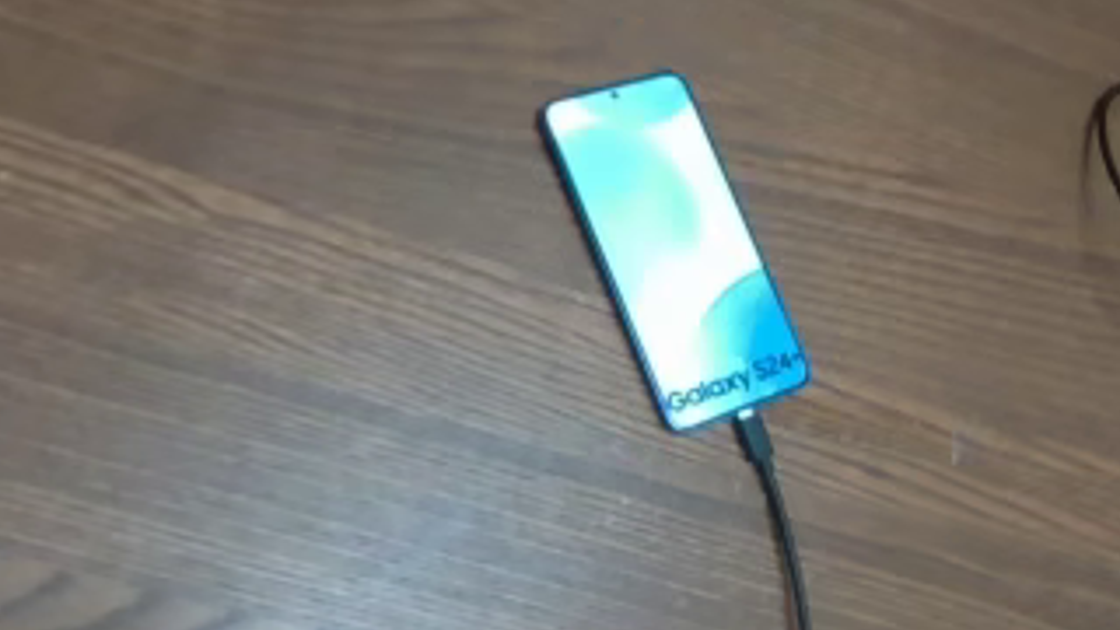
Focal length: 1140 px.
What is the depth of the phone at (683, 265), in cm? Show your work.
Actual span ≈ 15.3 cm
Endpoints: (610, 89), (741, 406)
Span in pixels = √((741 − 610)² + (406 − 89)²) = 343 px
Depth = focal length × actual span ÷ span in pixels = 1140 × 15.3 ÷ 343 = 50.9 cm
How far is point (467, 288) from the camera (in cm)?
47.6
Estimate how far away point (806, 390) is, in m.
0.516
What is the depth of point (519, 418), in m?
0.471
